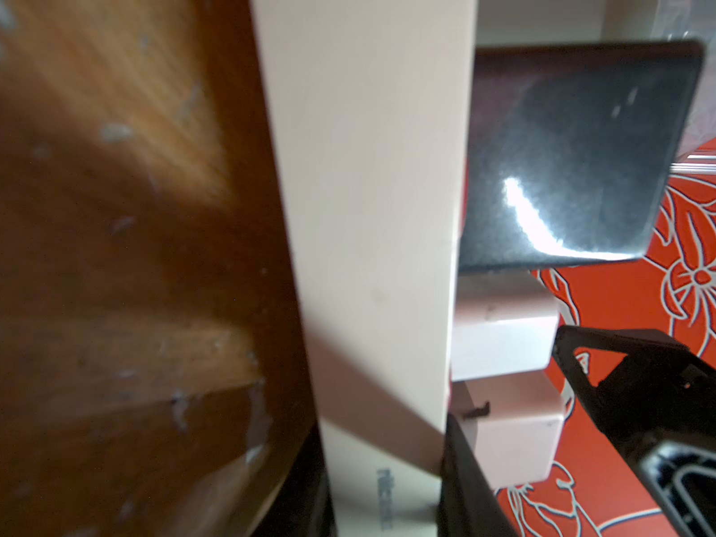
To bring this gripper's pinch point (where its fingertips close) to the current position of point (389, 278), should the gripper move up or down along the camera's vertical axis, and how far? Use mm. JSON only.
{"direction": "up", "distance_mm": 47}

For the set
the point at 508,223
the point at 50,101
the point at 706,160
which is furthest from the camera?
the point at 706,160

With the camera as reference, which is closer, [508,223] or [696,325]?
[508,223]

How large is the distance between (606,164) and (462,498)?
2.80 inches

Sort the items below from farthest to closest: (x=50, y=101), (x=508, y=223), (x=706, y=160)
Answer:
(x=706, y=160), (x=508, y=223), (x=50, y=101)

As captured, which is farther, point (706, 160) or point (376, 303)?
point (706, 160)

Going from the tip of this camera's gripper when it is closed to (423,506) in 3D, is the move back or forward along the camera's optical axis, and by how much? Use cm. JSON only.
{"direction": "back", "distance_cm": 1.9}

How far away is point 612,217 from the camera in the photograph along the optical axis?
58 millimetres

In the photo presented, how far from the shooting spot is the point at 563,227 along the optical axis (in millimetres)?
60

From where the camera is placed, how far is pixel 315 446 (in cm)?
8.1

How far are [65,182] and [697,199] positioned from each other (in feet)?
2.889

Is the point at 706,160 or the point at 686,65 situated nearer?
the point at 686,65

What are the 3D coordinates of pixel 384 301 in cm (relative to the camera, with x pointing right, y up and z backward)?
(0.5, -0.5, -5.0)

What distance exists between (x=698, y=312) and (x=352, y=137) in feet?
2.713

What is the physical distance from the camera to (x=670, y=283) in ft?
1.823

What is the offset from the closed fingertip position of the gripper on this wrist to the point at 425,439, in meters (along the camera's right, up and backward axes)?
(0.007, 0.015, 0.033)

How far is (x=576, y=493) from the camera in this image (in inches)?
21.51

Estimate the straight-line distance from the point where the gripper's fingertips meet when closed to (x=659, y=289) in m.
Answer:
0.762

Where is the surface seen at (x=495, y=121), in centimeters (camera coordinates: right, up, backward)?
(2.5, 2.5, -5.2)

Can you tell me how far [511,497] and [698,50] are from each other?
0.762m

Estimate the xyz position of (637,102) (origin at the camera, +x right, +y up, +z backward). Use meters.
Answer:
(0.051, 0.029, -0.051)

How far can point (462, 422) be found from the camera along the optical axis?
0.341 feet

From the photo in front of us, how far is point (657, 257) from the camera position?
56.7 centimetres

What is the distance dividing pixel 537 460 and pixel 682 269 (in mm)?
732

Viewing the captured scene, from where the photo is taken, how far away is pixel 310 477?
7.3cm

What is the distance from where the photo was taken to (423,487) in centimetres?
7.2

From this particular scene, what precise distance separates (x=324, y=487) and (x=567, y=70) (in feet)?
0.325
